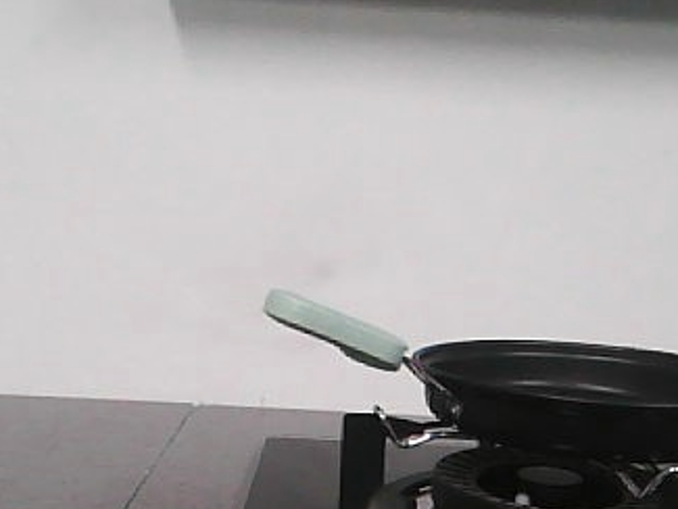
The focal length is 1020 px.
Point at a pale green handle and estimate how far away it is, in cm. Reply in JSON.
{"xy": [366, 341], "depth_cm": 42.6}
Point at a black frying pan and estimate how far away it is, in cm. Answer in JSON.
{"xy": [476, 391], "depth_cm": 41.8}
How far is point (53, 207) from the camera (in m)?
0.72
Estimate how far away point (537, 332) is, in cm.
75.0
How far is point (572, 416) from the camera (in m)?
0.40
